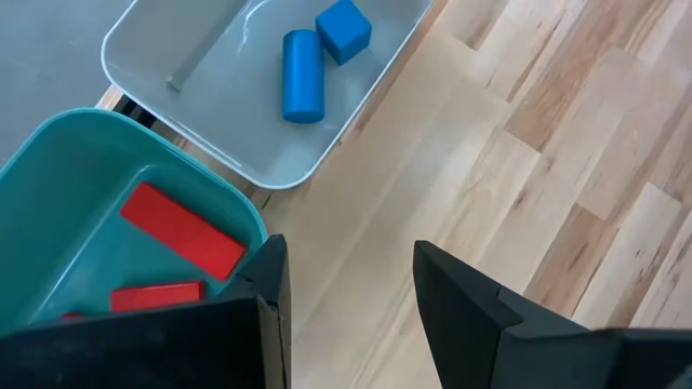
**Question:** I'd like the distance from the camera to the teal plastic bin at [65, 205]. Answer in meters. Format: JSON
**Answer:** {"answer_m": 0.235}

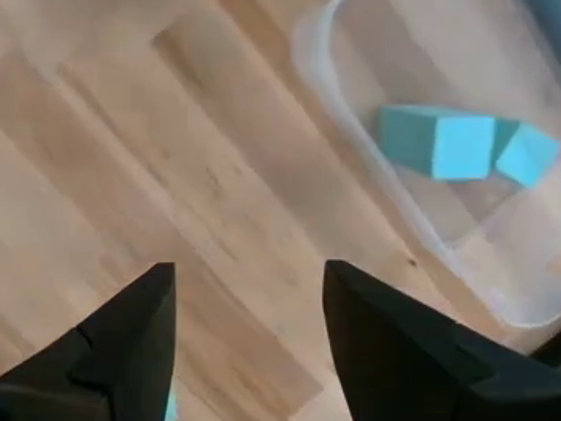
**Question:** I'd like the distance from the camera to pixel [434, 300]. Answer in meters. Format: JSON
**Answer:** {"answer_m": 0.360}

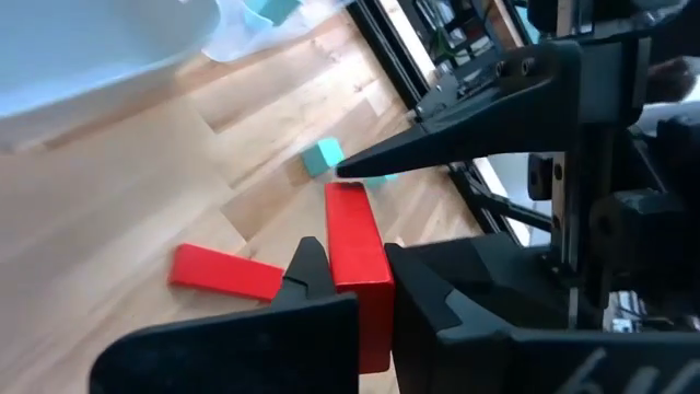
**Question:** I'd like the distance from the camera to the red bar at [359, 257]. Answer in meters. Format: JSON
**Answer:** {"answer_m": 0.093}

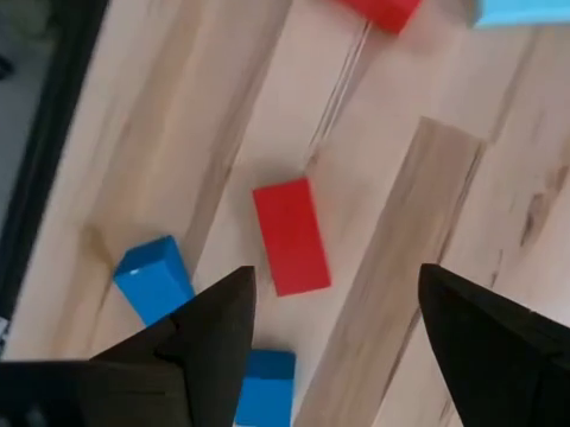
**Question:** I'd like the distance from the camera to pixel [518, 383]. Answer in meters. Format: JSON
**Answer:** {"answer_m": 0.061}

